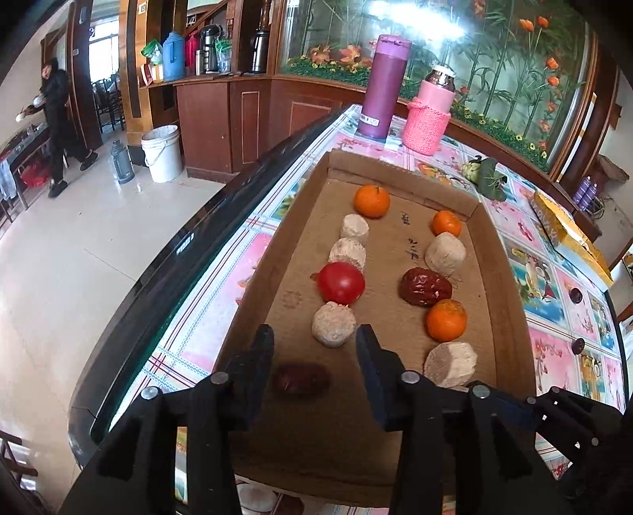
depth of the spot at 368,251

21 cm

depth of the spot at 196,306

16 cm

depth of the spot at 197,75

105 cm

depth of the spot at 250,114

119 cm

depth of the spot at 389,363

9 cm

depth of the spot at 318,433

12 cm

